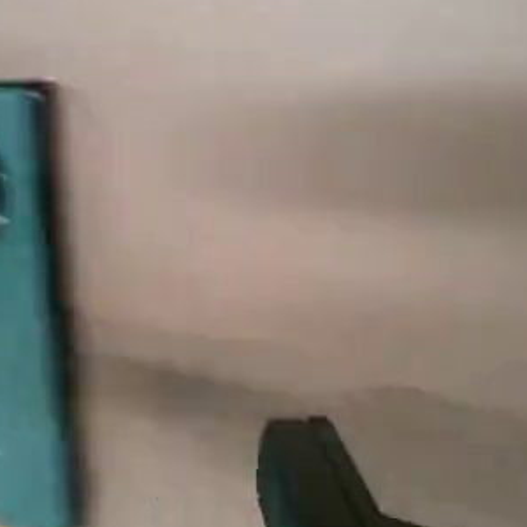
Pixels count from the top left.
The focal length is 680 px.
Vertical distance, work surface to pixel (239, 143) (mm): 0
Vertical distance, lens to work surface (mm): 177
